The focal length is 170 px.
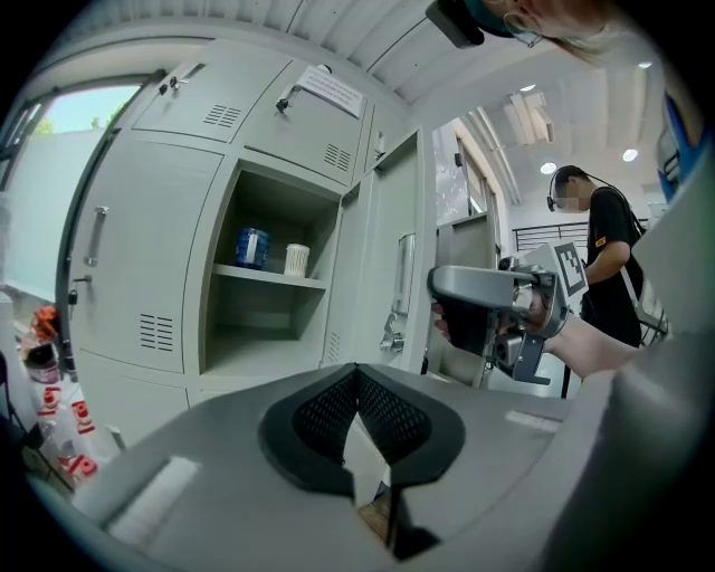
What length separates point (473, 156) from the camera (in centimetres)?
313.9

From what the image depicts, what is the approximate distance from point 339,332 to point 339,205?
0.310 m

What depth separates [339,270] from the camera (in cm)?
35.8

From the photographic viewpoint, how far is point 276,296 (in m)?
0.651

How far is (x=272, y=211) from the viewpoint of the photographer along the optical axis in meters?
0.510

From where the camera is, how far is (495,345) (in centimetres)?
14.5

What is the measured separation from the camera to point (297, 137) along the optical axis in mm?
306

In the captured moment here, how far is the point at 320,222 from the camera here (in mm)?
531

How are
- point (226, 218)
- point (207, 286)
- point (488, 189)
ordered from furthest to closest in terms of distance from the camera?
point (488, 189), point (226, 218), point (207, 286)

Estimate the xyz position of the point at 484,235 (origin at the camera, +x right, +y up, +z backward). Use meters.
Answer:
(0.303, 0.117, -0.341)

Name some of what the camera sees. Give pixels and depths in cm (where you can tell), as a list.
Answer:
- white cup (296,258): 38.6 cm
- blue can (254,246): 31.0 cm
- forearm (592,351)

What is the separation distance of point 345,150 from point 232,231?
1.530 ft

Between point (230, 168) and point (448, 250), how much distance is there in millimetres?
539

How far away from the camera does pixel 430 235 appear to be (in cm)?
16.3

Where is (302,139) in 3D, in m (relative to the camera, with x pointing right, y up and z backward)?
(-0.129, 0.338, -0.312)

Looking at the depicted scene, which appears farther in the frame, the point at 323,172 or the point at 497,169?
the point at 497,169

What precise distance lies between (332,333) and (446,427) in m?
0.321

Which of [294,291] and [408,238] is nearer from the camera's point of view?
[408,238]
